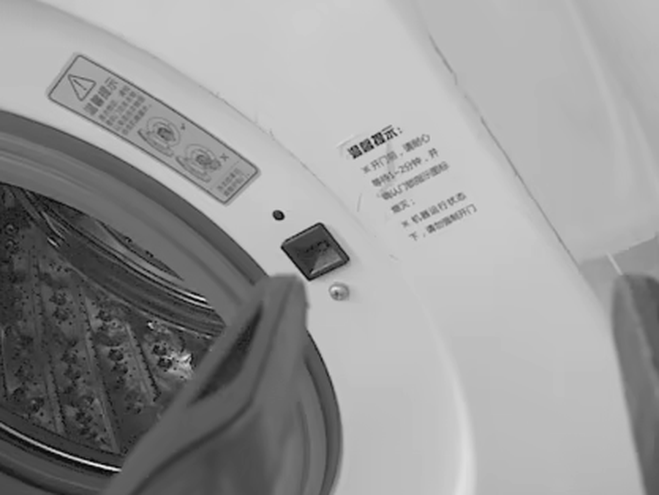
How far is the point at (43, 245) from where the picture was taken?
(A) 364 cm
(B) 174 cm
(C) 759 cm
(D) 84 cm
(D) 84 cm
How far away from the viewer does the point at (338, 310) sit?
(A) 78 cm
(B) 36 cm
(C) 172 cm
(B) 36 cm
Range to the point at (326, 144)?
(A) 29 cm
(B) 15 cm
(A) 29 cm
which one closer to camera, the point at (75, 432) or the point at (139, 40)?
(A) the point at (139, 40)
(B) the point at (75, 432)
(A) the point at (139, 40)
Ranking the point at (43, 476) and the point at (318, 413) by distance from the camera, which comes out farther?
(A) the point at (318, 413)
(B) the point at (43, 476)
(B) the point at (43, 476)
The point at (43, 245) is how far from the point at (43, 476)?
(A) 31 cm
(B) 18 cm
(A) 31 cm
